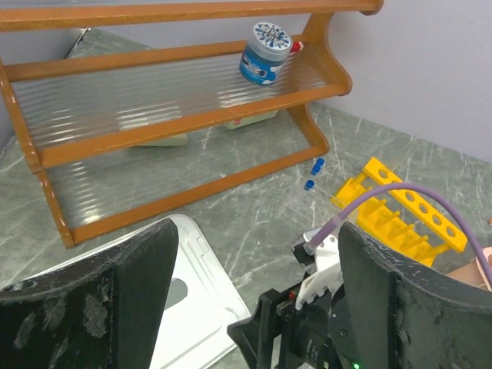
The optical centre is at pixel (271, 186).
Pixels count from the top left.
- In the camera frame (x right, y down, z forward), what are the coordinates of the blue-lidded jar if the origin is placed at the point where the gripper's fingertips meet? Use centimetres.
= (0.2, -21.5, 31.6)
